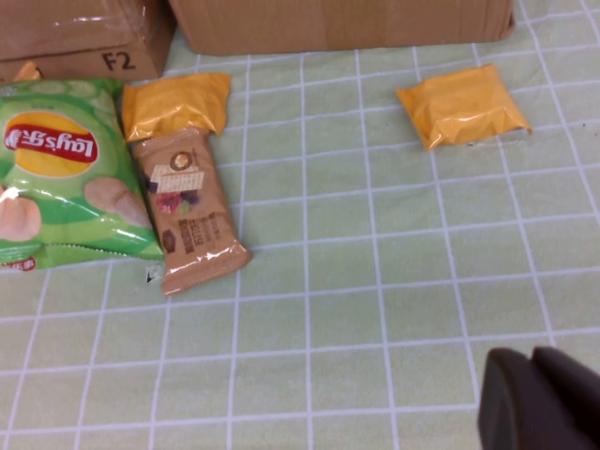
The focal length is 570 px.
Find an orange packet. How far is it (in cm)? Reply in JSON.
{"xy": [463, 107], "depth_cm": 41.2}
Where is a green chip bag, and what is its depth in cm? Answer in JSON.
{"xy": [71, 203], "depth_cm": 38.4}
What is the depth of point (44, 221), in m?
0.384
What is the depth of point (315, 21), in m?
0.476
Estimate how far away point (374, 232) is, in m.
0.397
